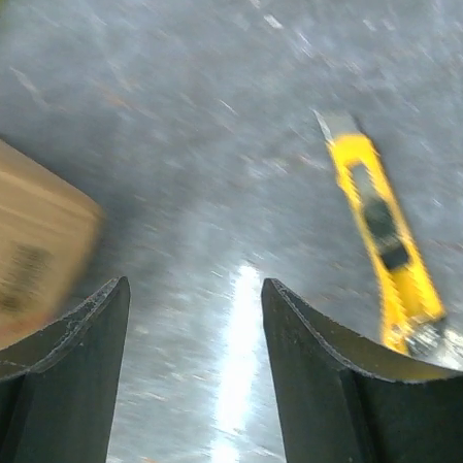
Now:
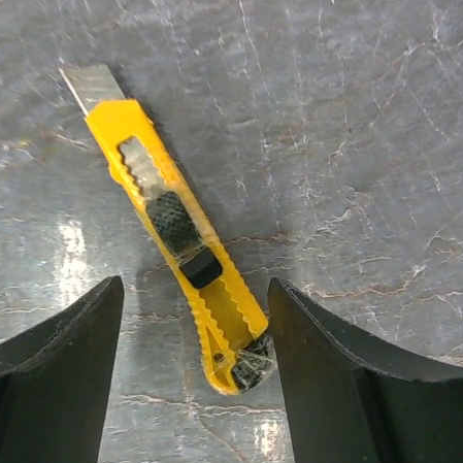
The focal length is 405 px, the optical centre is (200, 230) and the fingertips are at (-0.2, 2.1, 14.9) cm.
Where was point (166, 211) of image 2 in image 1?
[376, 215]
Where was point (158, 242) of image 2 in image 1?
[364, 235]
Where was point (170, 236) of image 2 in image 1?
[375, 230]
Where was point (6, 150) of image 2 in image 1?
[268, 165]
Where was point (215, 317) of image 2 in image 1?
[400, 297]
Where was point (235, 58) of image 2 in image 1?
[446, 113]
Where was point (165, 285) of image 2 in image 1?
[363, 268]
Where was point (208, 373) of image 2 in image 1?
[385, 337]
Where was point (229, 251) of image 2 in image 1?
[420, 250]
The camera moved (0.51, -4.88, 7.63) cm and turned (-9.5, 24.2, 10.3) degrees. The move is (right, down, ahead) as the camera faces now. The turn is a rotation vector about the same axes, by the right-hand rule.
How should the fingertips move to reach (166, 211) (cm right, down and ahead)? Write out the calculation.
In image 1: (376, 215)
Lens distortion: small
With the camera's turn undone = (376, 215) rotated by (9.5, -24.2, -10.3) degrees = (186, 135)
Disparity in y = 135 − 211 = -76 px
Pixels from centre = 135 − 230 = -95 px
Depth = (focal length × move down − pixels from centre × move ahead) / disparity = (405 × (-4.88) − (-95) × 7.63) / (-76) = (-1976.4 − (-724.85)) / (-76) = -1251.55 / (-76) = 16.5 cm
Right of the camera = (x − centre x) × depth / focal length = (166 − 200) × 16.5 / 405 = -1.4 cm
Down from the camera = (y − centre y) × depth / focal length = (211 − 230) × 16.5 / 405 = -0.8 cm
Offset = (right, down, depth) − fingertips = (-1.4, -0.8, 16.5) − (-0.2, 2.1, 14.9) = (-1.2, -2.9, 1.6) cm
Between the fingers? no
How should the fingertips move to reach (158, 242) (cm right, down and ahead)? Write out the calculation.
In image 1: (364, 235)
Lens distortion: small
With the camera's turn undone = (364, 235) rotated by (9.5, -24.2, -10.3) degrees = (179, 156)
Disparity in y = 156 − 242 = -86 px
Pixels from centre = 156 − 230 = -74 px
Depth = (focal length × move down − pixels from centre × move ahead) / disparity = (405 × (-4.88) − (-74) × 7.63) / (-86) = (-1976.4 − (-564.62)) / (-86) = -1411.78 / (-86) = 16.4 cm
Right of the camera = (x − centre x) × depth / focal length = (158 − 200) × 16.4 / 405 = -1.7 cm
Down from the camera = (y − centre y) × depth / focal length = (242 − 230) × 16.4 / 405 = 0.5 cm
Offset = (right, down, depth) − fingertips = (-1.7, 0.5, 16.4) − (-0.2, 2.1, 14.9) = (-1.5, -1.6, 1.5) cm
Between the fingers? no
